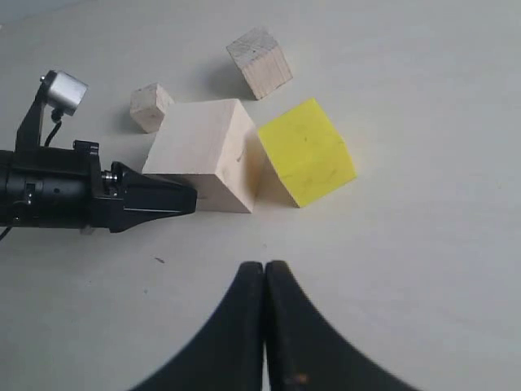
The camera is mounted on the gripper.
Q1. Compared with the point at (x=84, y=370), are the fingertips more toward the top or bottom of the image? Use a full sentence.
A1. The fingertips are closer to the top edge than the point at (x=84, y=370).

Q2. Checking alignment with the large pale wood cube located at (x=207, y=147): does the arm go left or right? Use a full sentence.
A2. Relative to the gripper, the large pale wood cube located at (x=207, y=147) is on the left.

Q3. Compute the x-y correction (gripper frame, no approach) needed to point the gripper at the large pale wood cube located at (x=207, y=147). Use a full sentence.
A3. The alignment correction needed for the large pale wood cube located at (x=207, y=147) in the gripper's frame is 44 mm left and 22 mm down.

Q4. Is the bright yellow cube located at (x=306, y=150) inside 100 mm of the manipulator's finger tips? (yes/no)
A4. No.

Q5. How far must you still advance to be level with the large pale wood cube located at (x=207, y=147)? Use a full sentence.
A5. To be level with the large pale wood cube located at (x=207, y=147), the gripper must still advance 241 mm.

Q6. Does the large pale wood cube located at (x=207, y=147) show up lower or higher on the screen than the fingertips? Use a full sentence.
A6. In the 2D image, the large pale wood cube located at (x=207, y=147) appears higher than the fingertips.

